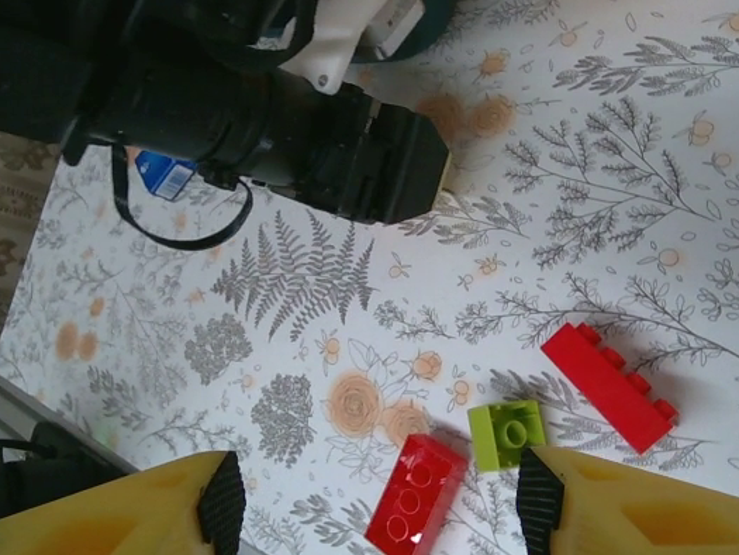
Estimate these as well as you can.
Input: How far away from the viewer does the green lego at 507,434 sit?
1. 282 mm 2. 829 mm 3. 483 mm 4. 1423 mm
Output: 1
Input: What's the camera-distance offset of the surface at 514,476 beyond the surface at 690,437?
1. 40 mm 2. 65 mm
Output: 1
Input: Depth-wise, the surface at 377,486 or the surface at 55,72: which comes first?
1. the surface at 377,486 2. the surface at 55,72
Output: 2
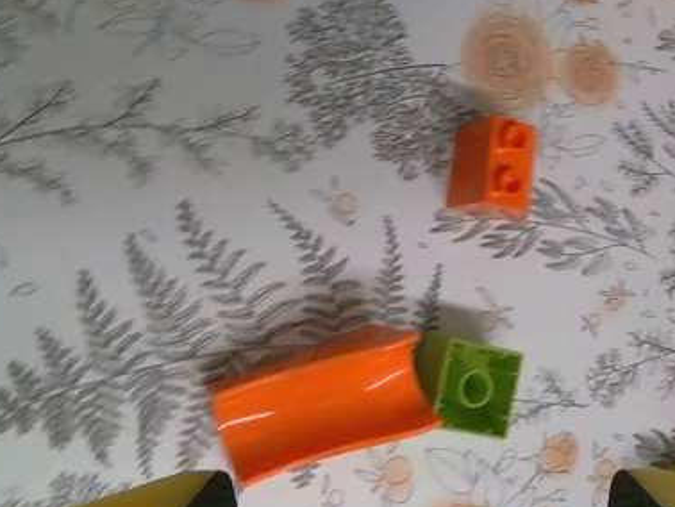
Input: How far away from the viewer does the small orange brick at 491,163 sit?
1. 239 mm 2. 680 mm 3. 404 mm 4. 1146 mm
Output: 1
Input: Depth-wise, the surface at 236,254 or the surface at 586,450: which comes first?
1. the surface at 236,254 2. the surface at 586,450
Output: 1
